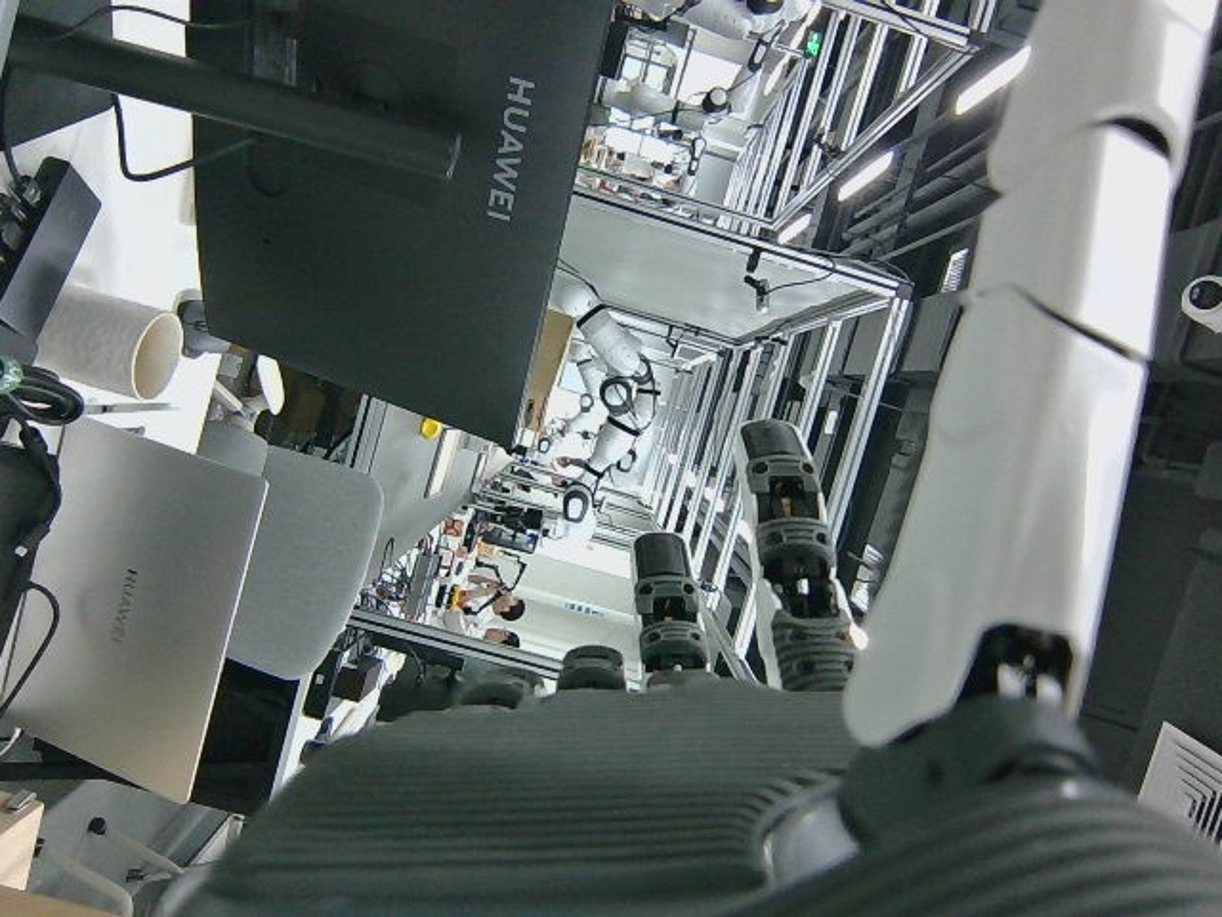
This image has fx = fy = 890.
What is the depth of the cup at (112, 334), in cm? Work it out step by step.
Physical size ≈ 7.9 cm
Edges: (97, 387), (122, 301)
Apparent size = √((122 - 97)² + (387 - 301)²) = 90 px
Depth = focal length · physical size / apparent size = 890 · 7.9 / 90 = 78.1 cm
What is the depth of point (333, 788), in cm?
12.1
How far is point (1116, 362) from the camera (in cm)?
12.2
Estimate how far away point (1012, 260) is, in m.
0.130
